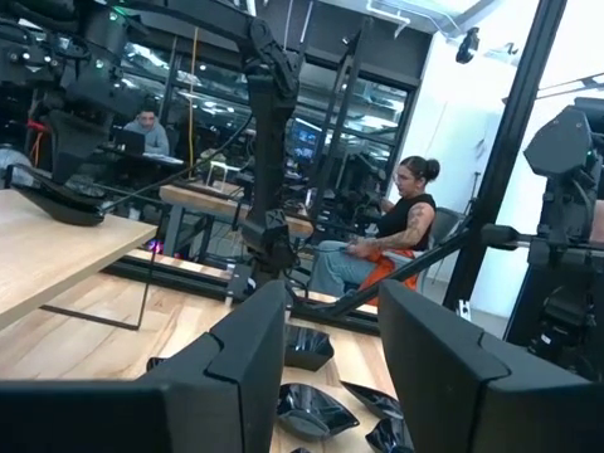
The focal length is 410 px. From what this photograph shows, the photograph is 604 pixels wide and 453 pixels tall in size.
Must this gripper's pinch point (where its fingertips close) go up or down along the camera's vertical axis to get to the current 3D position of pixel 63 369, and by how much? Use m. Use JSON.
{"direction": "down", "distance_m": 0.133}

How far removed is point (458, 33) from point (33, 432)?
4.552 meters

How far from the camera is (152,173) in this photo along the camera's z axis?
3.738 meters

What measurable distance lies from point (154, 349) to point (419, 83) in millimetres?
4135

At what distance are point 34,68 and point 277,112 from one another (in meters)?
0.323

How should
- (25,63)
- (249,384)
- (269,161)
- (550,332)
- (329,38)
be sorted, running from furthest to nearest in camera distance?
1. (329,38)
2. (550,332)
3. (269,161)
4. (25,63)
5. (249,384)

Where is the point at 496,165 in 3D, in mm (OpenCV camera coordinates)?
(344, -108, 723)

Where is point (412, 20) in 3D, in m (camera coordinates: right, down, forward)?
(1.045, -1.956, 3.884)

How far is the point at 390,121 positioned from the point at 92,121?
12.914ft

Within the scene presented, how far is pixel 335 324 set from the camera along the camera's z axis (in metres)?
0.762

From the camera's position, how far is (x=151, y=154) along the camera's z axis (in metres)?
3.679

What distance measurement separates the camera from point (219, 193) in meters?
2.171

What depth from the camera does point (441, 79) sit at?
4078mm

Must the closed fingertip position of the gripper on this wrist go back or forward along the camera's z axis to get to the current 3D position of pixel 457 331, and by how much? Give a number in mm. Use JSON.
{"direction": "back", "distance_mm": 35}

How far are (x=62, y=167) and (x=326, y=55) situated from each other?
12.247 feet

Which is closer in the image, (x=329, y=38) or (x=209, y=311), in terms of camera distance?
(x=209, y=311)

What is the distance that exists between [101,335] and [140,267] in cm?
25.1

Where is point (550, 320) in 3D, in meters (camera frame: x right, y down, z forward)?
(0.506, 0.191, 0.828)

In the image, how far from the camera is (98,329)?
53.1 cm

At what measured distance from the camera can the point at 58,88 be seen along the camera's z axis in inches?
17.09

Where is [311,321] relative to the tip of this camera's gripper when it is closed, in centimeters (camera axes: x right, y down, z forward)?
(0.8, 15.7, 64.8)

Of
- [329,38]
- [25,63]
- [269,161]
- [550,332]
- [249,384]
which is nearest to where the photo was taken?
[249,384]

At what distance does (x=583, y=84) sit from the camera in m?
3.364

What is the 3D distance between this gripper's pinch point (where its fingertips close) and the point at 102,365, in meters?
0.440

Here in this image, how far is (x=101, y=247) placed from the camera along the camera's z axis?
393 millimetres

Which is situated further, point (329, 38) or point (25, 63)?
point (329, 38)

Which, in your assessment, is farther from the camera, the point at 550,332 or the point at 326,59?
the point at 326,59
